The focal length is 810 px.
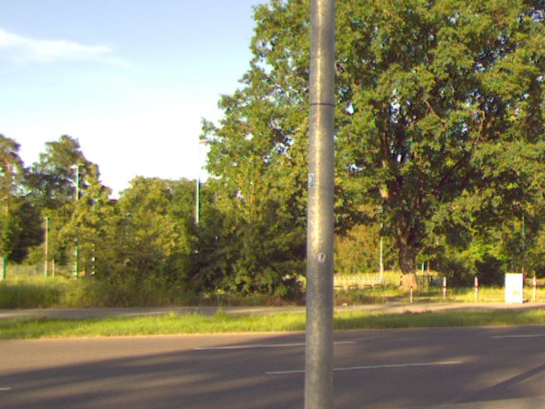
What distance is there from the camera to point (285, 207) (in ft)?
90.7

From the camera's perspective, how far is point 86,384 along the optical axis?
9018mm

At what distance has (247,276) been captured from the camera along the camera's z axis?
26641mm

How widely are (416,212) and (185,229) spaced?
18230mm

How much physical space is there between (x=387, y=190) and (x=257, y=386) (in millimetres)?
32955

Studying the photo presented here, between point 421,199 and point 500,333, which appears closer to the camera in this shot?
point 500,333

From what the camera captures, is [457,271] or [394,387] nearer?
[394,387]

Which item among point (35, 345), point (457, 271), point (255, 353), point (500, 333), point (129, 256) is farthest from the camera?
point (457, 271)

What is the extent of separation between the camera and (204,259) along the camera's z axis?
89.4 ft

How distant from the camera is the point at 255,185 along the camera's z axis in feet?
90.5

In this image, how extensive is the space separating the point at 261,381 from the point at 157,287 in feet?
56.9

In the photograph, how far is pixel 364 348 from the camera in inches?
494

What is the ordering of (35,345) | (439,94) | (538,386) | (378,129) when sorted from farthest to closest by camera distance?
(378,129), (439,94), (35,345), (538,386)

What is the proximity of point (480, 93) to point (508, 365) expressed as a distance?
31.2 metres

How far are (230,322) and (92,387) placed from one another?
28.9 feet

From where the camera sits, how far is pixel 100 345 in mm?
13341

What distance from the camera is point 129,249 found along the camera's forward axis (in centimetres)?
2706

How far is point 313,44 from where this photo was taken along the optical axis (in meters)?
5.60

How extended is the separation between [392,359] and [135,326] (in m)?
7.40

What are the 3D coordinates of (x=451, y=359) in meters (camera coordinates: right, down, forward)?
(2.49, 2.08, 11.06)

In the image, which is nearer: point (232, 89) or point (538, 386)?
point (538, 386)

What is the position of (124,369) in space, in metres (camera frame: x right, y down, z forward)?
(-1.77, 1.93, 10.16)

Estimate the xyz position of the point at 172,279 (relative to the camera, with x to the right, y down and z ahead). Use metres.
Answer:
(-3.15, 2.36, 27.05)
